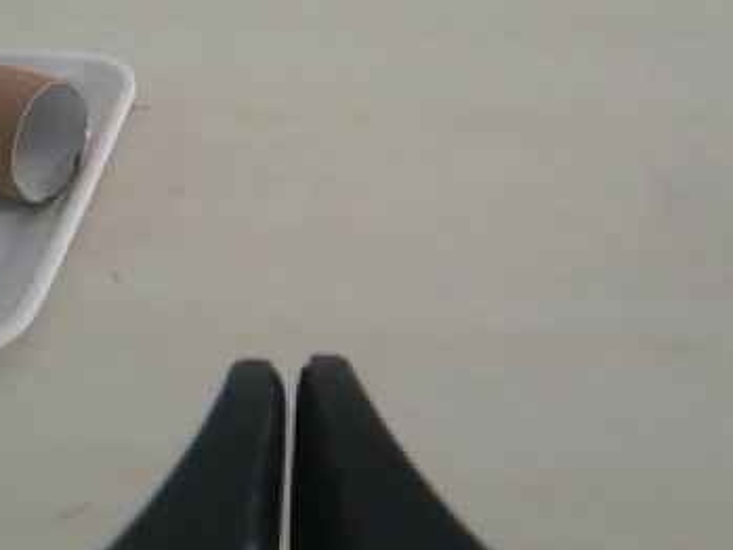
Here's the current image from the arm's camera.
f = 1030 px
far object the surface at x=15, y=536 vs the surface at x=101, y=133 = the surface at x=101, y=133
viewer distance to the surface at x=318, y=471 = 3.7 inches
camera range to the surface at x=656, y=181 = 17.6 inches
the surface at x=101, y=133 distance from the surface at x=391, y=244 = 5.5 inches
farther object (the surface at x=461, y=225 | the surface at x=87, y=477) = the surface at x=461, y=225
